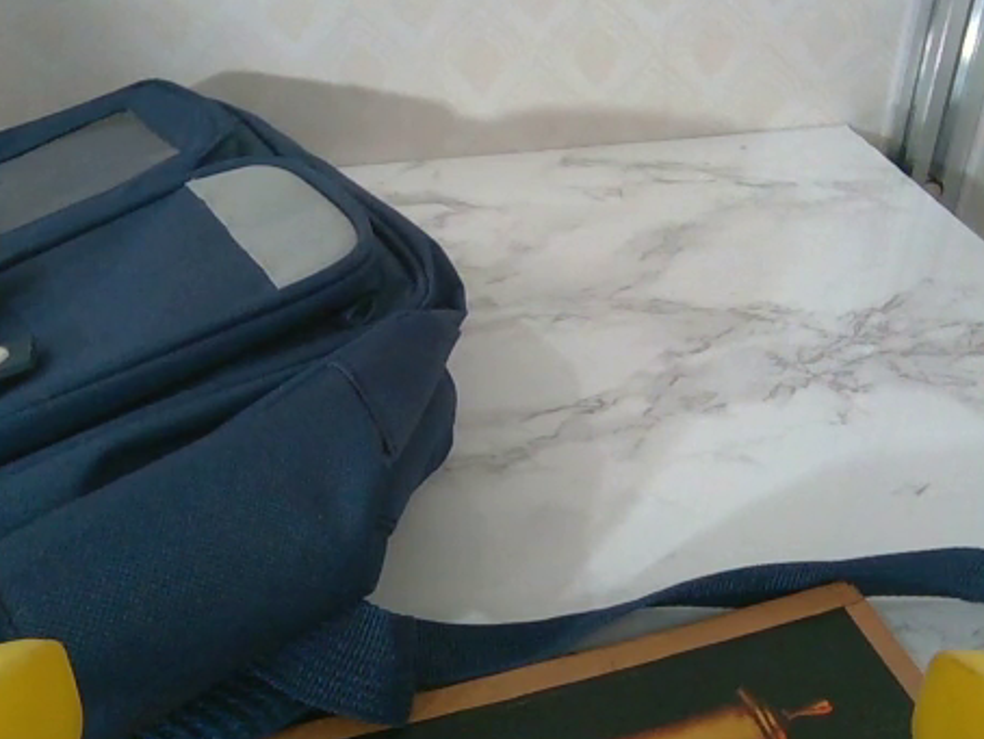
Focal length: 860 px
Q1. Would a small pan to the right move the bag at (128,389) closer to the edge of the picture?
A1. yes

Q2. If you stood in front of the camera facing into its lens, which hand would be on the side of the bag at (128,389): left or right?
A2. right

